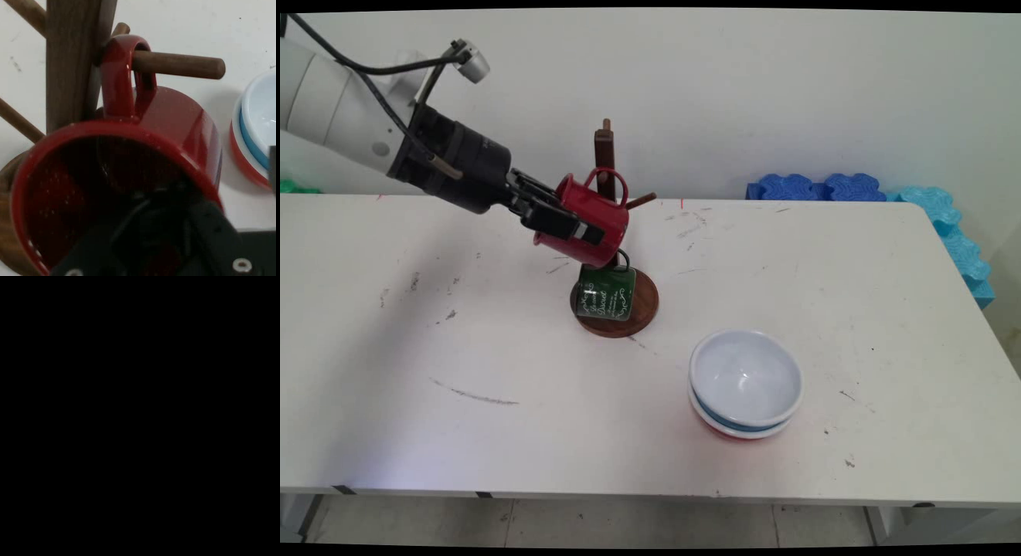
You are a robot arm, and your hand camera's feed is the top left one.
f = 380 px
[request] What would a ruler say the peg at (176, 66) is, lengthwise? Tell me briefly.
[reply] Measured end to end, the peg at (176, 66) is approximately 43 millimeters.
